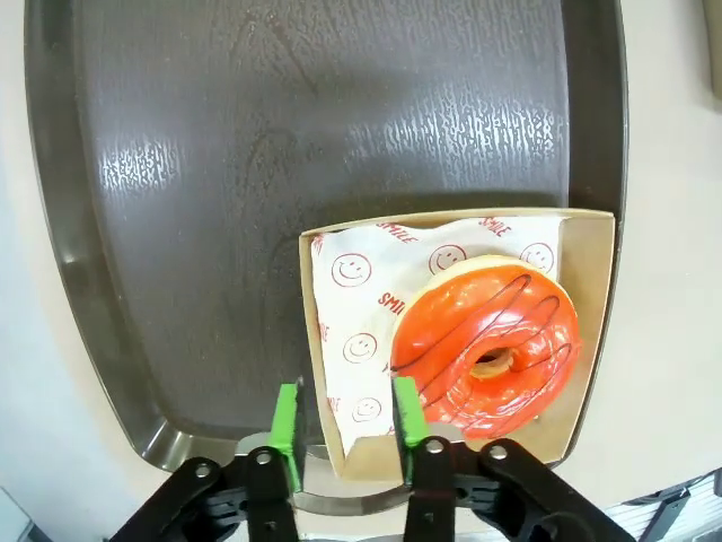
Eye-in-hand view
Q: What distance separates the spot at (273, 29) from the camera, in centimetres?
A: 15.5
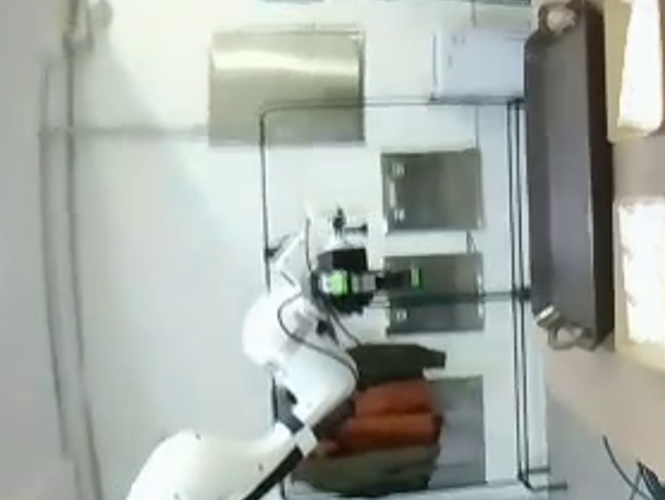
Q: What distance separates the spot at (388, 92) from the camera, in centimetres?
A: 440.4
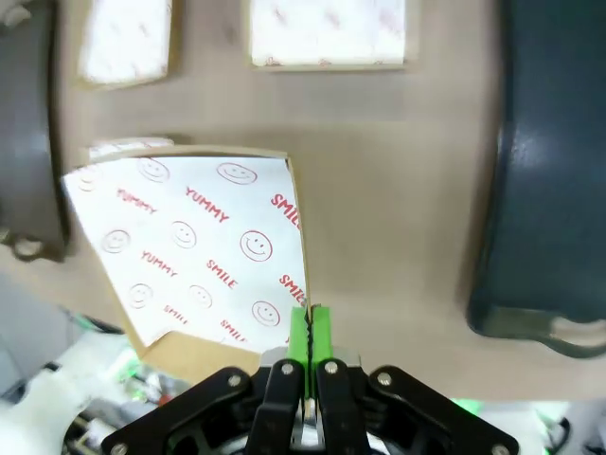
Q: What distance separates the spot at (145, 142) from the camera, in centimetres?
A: 32.4
